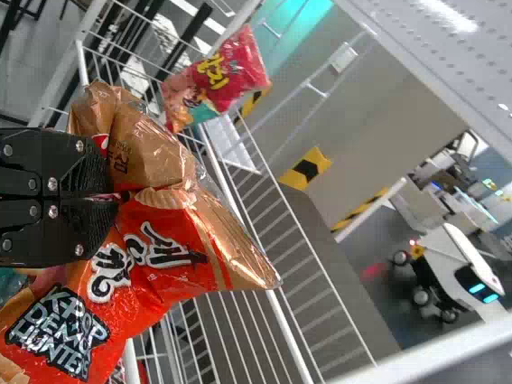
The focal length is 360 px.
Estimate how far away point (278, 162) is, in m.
1.956
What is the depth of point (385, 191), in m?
2.237
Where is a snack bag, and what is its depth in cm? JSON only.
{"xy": [200, 93], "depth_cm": 66.3}
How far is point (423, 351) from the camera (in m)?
0.376
